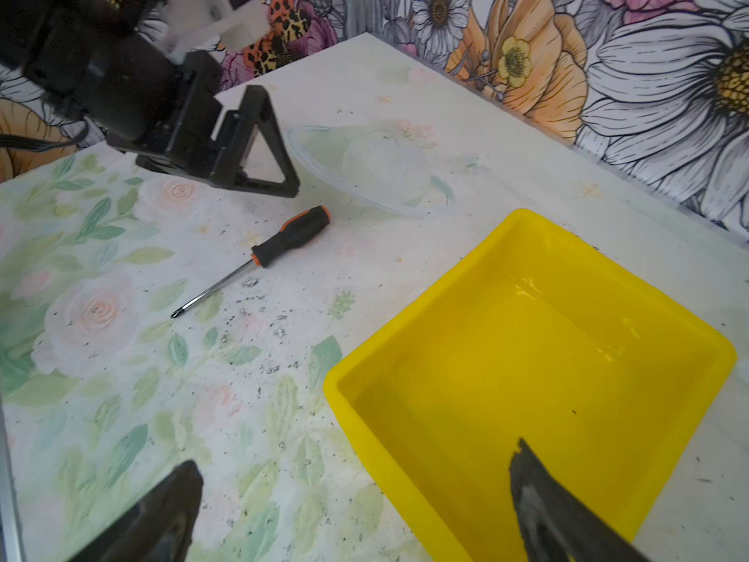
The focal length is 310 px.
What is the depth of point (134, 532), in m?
0.067
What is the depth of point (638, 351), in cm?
26.6
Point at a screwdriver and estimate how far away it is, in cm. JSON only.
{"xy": [300, 229], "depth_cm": 34.7}
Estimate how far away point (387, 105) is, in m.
0.507
